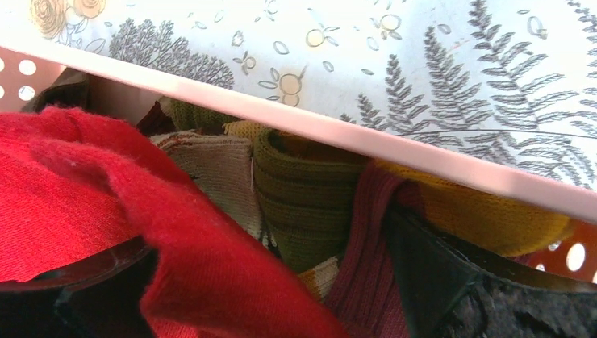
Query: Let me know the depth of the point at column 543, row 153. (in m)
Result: Seen from the camera, the point at column 543, row 153 lies at a depth of 0.134 meters.
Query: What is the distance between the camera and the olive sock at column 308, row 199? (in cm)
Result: The z-distance from the camera to the olive sock at column 308, row 199 is 14.0 centimeters.
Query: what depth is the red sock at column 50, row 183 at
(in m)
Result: The camera is separated from the red sock at column 50, row 183 by 0.125 meters.
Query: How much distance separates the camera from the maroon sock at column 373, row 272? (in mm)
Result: In camera coordinates, the maroon sock at column 373, row 272 has a depth of 138 millimeters.
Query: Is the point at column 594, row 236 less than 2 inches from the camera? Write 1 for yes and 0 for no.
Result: 0
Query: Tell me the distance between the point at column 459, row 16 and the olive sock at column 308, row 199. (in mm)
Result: The real-world distance between the point at column 459, row 16 and the olive sock at column 308, row 199 is approximately 95 millimeters.
